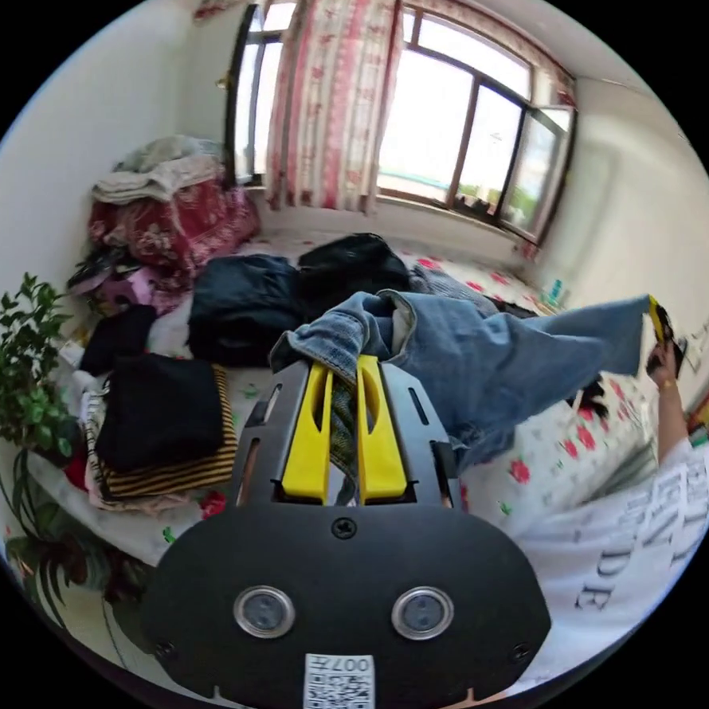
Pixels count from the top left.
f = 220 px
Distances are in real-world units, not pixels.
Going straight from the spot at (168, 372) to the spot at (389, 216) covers 63.2in.
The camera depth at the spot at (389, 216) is 55.9in.
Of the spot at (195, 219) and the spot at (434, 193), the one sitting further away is the spot at (434, 193).
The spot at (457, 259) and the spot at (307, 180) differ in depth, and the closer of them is the spot at (307, 180).
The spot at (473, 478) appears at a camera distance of 18.7in.
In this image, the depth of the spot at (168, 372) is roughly 14.6in.
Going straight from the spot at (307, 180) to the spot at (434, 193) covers 39.8in.
